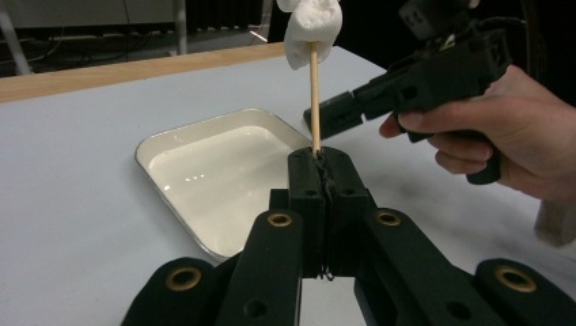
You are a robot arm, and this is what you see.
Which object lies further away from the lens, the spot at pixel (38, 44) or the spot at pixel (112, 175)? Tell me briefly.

the spot at pixel (38, 44)

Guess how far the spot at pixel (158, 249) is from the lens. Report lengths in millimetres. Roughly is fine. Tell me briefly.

201 millimetres.

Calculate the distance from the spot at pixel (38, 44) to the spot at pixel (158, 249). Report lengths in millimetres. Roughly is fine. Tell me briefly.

approx 1971 millimetres

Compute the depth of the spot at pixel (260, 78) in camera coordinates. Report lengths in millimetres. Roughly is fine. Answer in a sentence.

It's roughly 431 millimetres from the lens.

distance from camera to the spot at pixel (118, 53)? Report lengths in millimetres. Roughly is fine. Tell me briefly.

About 1717 millimetres.

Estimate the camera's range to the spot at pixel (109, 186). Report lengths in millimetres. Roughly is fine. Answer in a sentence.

I'd estimate 234 millimetres.

